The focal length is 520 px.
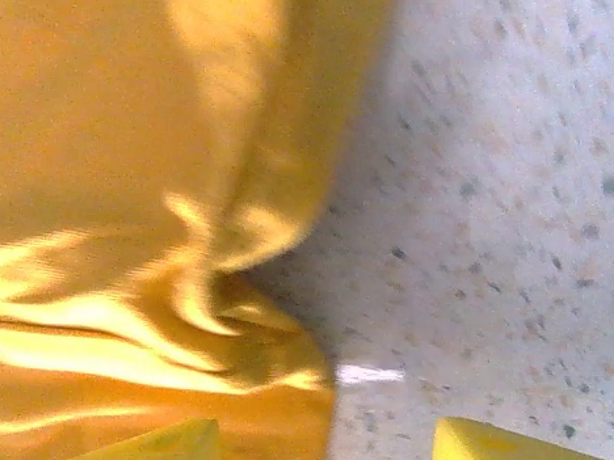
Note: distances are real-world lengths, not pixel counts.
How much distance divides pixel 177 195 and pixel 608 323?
3.96 inches

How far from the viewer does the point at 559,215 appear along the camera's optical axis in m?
0.11

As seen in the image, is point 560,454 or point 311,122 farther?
point 311,122

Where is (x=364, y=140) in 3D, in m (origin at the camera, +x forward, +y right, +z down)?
(0.115, 0.013, -0.020)

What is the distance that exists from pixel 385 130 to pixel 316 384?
6.3 centimetres

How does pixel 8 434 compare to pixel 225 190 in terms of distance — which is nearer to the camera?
pixel 225 190

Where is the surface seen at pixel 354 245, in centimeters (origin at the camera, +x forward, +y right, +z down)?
(11.9, 1.1, 0.4)

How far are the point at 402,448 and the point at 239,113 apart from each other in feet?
0.29

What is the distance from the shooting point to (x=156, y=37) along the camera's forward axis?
4.53 inches

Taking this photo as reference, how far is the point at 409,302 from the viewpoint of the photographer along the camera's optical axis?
4.67 inches

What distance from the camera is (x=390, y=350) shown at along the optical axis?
0.12 m

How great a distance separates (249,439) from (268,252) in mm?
51

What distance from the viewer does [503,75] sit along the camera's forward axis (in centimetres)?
10.7

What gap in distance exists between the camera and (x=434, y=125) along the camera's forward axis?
0.11m

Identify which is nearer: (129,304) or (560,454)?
(560,454)

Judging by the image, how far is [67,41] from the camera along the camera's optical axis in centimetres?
11.9

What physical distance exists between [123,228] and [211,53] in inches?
1.78

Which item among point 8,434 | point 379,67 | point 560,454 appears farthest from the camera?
point 8,434

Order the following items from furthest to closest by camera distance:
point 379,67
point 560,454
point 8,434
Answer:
1. point 8,434
2. point 379,67
3. point 560,454

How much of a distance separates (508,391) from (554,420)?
0.042 feet

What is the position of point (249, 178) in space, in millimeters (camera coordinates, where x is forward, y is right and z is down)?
(114, -12, -11)

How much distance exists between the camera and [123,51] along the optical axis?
11.7 cm

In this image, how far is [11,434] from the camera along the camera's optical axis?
0.466 feet
